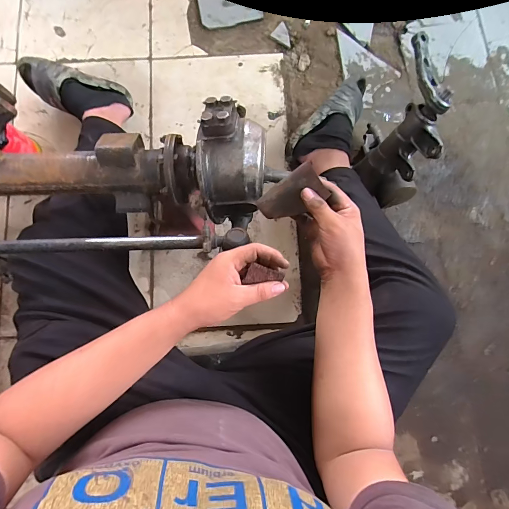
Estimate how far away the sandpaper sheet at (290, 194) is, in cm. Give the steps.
Edge pixels: (264, 217), (319, 178)
Actual span ≈ 9.5 cm
Span in pixels = sqrt((319 - 264)^2 + (217 - 178)^2) = 67 px
Focal length ≈ 320 px
Distance = focal length * actual span / span in pixels = 320 * 9.5 / 67 = 45.4 cm
